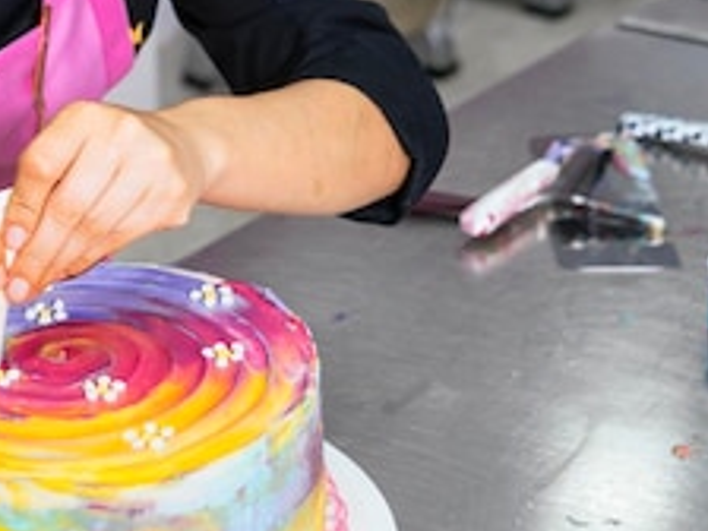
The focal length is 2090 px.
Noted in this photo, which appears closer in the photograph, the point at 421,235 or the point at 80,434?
the point at 80,434

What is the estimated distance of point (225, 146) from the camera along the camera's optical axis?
132 cm

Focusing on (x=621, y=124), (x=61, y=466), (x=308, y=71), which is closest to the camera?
(x=61, y=466)

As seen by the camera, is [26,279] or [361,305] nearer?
[26,279]

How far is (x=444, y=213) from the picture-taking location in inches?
66.2

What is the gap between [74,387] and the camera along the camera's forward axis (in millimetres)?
1092

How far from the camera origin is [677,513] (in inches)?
51.0

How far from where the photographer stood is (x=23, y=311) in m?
1.19

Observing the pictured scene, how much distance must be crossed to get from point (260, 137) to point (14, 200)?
9.9 inches

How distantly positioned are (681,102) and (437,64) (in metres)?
2.25

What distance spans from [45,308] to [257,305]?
0.12 metres

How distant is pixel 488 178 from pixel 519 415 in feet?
1.28

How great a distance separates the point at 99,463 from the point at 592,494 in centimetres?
41

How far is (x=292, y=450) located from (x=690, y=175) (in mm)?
811

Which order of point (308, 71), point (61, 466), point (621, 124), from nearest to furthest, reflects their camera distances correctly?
point (61, 466)
point (308, 71)
point (621, 124)

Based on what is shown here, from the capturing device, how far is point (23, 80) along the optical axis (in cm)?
147

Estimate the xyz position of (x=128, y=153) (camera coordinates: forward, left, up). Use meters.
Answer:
(1.18, 0.13, 0.06)

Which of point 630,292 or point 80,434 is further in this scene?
point 630,292

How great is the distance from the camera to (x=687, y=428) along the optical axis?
1392mm

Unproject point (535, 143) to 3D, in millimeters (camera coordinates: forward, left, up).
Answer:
(1815, -155, 105)

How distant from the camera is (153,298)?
3.96 feet

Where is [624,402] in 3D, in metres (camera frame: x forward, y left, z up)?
(1.42, -0.18, -0.09)

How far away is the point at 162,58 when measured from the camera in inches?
162
